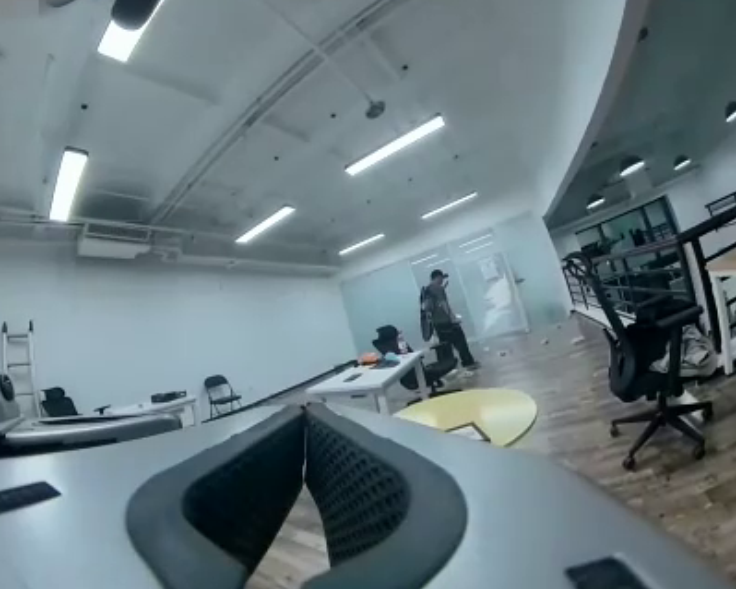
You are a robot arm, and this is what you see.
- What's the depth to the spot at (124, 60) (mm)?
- 859mm
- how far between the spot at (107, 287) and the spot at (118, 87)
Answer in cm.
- 302.4cm
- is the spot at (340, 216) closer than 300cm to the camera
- no
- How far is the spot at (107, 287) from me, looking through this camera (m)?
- 3.062m
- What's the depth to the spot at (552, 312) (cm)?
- 569.3cm
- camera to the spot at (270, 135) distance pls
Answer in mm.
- 3055mm
